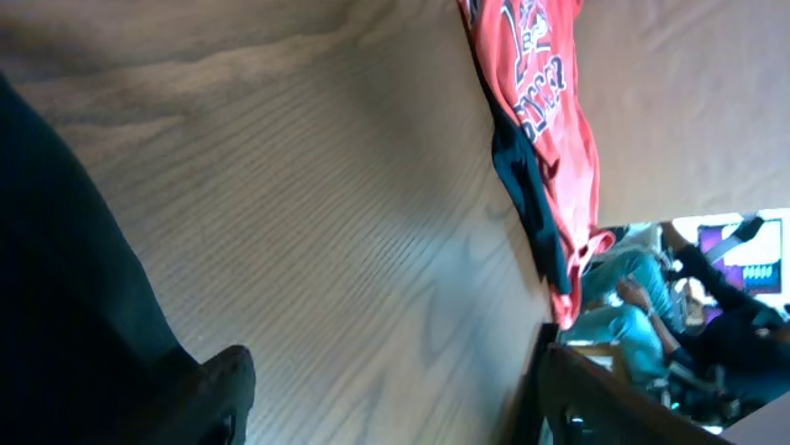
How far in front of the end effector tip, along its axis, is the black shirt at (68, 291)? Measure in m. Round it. 0.03 metres forward.
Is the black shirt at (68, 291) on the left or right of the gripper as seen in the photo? The black shirt at (68, 291)? left.
